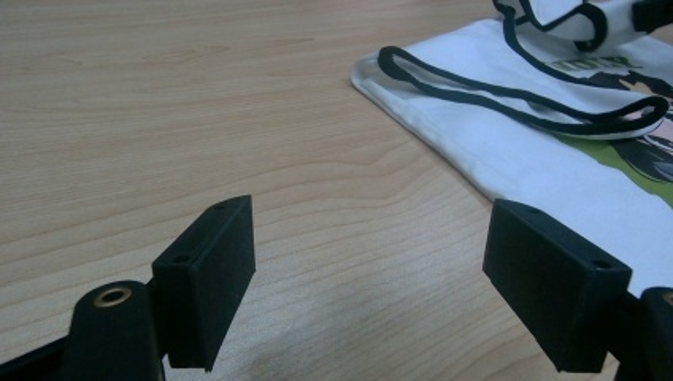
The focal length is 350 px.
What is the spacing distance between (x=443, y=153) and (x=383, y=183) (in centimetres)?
4.3

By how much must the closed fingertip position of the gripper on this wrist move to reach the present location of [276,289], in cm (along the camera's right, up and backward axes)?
(-3.2, -3.0, -1.6)

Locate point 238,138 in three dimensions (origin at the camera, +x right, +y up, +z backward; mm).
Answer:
(-54, 29, -191)

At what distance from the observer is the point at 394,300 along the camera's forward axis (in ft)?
0.427

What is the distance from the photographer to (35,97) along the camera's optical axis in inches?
8.05

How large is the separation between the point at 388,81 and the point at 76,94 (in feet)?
0.647

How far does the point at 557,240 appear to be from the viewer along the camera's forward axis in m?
0.073

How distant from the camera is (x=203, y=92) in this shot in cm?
22.1

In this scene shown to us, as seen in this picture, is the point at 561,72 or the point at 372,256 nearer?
the point at 372,256

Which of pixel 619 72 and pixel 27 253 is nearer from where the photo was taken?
pixel 27 253

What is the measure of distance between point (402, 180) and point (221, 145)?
0.098 metres

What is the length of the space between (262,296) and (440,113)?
0.158 metres

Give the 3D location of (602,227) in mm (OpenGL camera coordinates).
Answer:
(127, -18, -163)

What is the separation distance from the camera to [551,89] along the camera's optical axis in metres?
0.248

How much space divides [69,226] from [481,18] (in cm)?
40.7

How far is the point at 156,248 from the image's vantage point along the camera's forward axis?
138mm

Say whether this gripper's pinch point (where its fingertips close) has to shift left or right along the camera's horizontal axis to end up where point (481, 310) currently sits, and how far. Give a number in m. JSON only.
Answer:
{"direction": "right", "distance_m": 0.045}

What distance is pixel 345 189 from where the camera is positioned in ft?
0.558

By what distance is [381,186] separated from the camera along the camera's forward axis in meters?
0.173

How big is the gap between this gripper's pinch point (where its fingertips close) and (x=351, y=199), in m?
0.052

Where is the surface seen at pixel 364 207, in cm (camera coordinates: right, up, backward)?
(1.3, -0.8, -16.3)

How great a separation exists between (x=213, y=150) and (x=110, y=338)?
0.466 feet

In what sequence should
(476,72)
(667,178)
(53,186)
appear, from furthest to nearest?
(476,72) → (667,178) → (53,186)

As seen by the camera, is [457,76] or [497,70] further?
[497,70]

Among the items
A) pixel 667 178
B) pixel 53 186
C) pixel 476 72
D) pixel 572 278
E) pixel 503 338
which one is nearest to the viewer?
pixel 572 278

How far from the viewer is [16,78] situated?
0.711 ft

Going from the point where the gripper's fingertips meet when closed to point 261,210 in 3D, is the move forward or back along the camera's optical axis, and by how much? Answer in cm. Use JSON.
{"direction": "forward", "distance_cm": 4.3}
